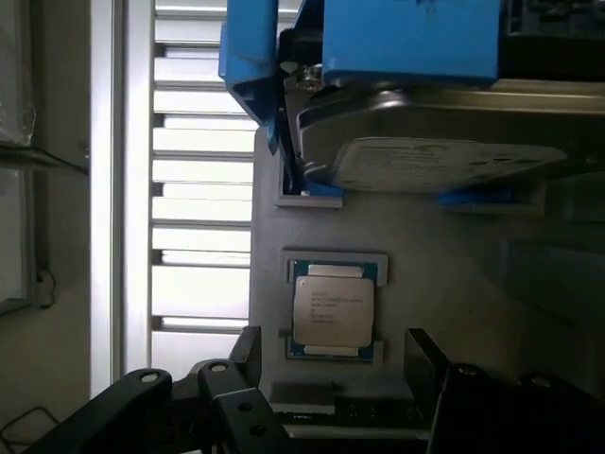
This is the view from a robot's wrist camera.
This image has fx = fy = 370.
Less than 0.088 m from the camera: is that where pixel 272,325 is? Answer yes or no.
No
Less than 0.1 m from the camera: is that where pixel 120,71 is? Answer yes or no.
No
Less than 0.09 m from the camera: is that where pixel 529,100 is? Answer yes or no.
Yes
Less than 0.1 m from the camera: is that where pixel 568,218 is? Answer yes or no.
No
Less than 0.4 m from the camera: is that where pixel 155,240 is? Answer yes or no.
Yes
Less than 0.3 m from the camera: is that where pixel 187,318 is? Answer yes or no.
Yes
